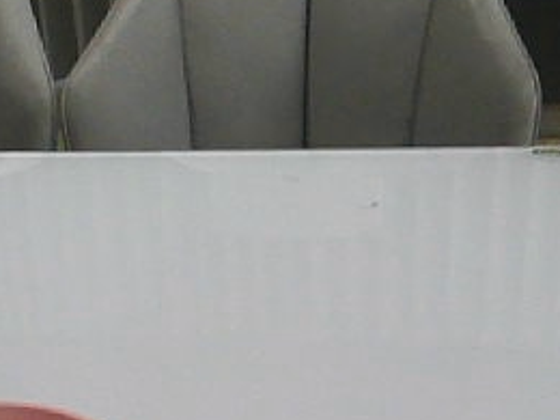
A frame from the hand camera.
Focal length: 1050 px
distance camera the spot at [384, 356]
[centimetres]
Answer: 56.9
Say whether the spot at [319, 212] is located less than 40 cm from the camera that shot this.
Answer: no
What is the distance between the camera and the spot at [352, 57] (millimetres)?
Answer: 1249
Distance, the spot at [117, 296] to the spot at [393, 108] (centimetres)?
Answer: 64.8
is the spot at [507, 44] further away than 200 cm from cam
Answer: no
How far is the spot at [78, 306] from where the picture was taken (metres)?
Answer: 0.641
